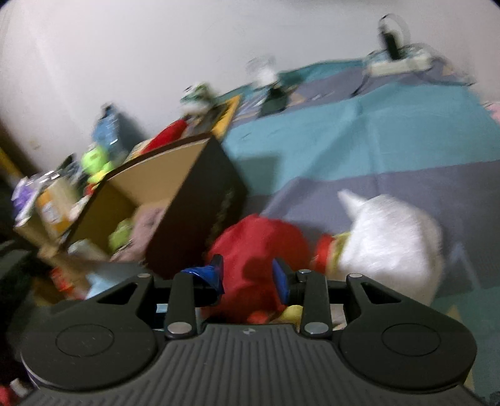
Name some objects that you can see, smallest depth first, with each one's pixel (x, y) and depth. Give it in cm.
- white plush toy: [392, 242]; 12.0 cm
- red plush toy: [248, 248]; 18.5 cm
- brown cardboard box: [203, 194]; 25.7 cm
- white power strip: [422, 60]; 32.4 cm
- green plush toy: [120, 237]; 38.1 cm
- red plush toy: [174, 131]; 62.1 cm
- green plush toy: [95, 162]; 66.5 cm

